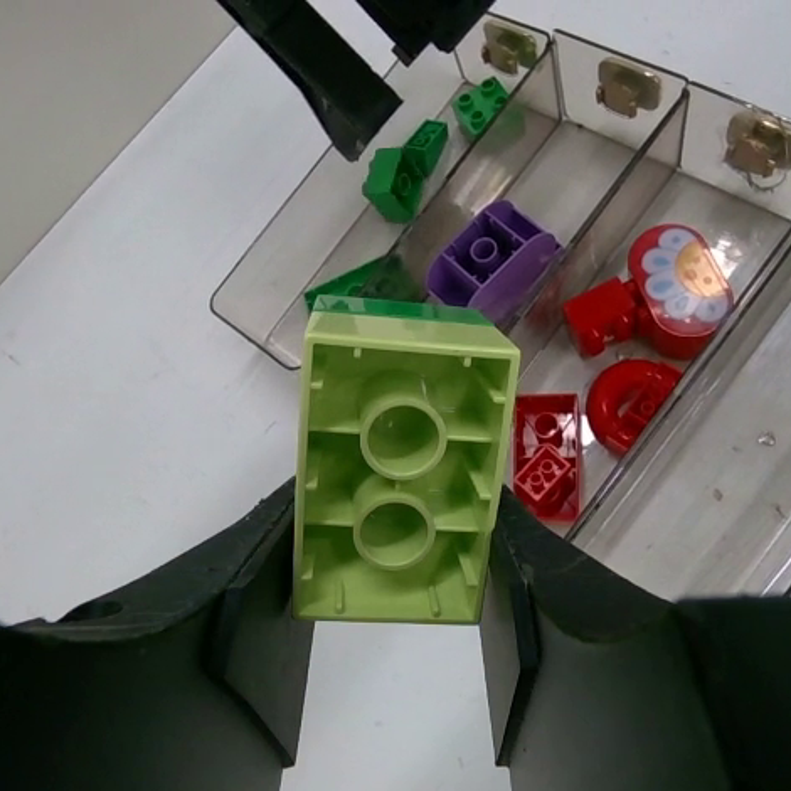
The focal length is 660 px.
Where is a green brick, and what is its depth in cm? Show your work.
Pixel: (391, 185)
Endpoints: (384, 217), (403, 154)
Apparent size = √((403 − 384)² + (217 − 154)²) = 66 px
True size ≈ 4.3 cm
Depth = focal length × true size / apparent size = 660 × 4.3 / 66 = 43.0 cm
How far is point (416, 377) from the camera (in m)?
0.10
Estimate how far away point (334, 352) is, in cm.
10.0
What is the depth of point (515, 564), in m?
0.09
